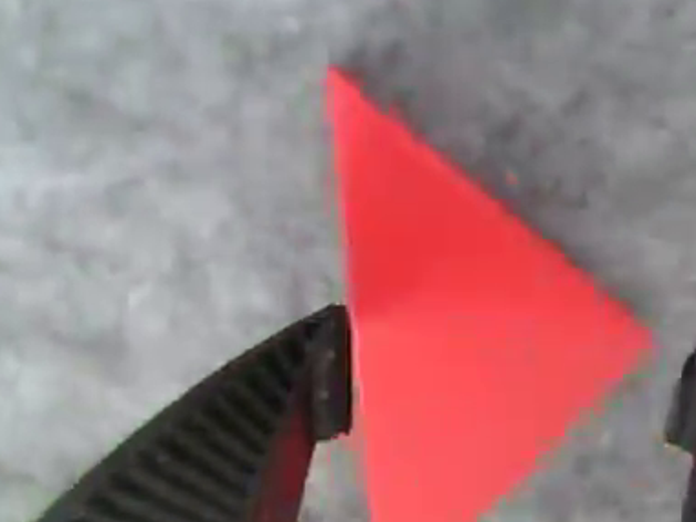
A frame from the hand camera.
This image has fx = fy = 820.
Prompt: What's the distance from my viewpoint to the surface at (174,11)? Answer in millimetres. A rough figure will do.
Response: 128 millimeters

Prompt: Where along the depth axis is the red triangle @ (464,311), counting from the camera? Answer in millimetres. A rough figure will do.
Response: 136 millimeters

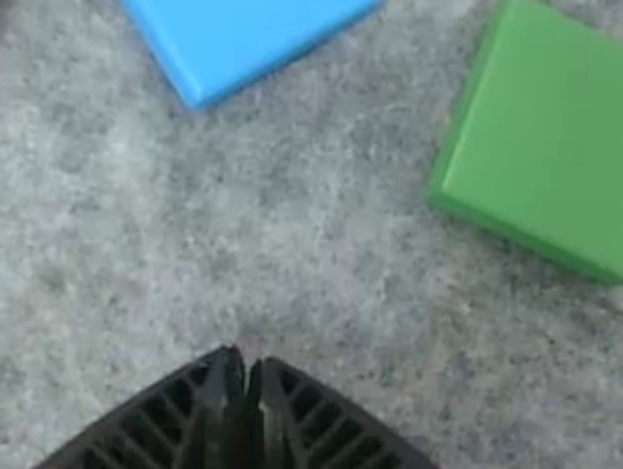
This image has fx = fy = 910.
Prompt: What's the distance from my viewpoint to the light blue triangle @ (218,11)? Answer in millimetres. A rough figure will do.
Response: 136 millimeters

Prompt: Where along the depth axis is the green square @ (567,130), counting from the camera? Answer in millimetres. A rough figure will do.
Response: 143 millimeters

